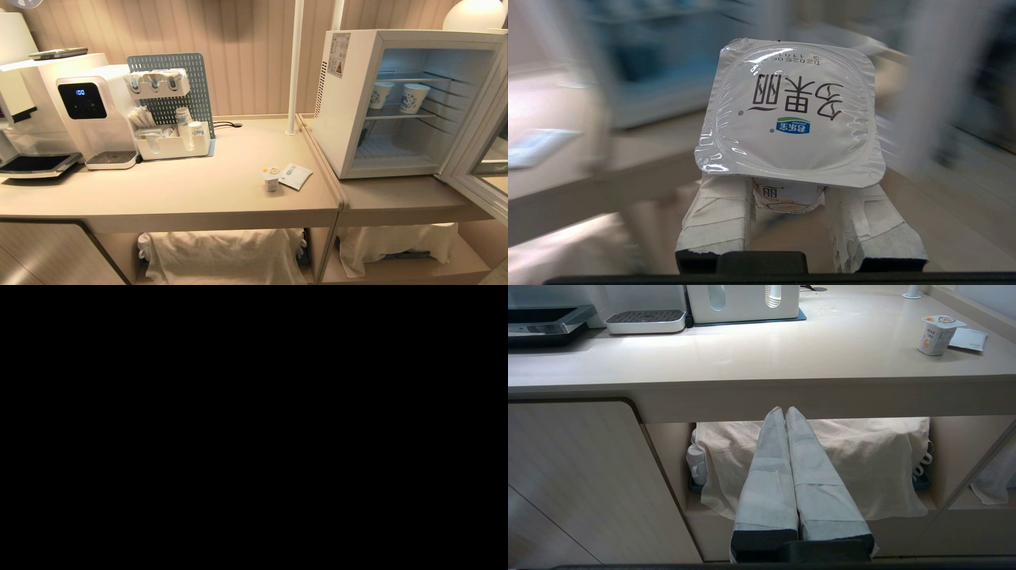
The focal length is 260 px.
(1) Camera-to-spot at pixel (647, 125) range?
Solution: 56 cm.
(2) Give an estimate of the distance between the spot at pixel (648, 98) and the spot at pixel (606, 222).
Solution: 38 cm.
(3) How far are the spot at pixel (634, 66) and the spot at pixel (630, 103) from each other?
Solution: 11 cm.
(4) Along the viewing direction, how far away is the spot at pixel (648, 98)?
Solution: 55 cm.
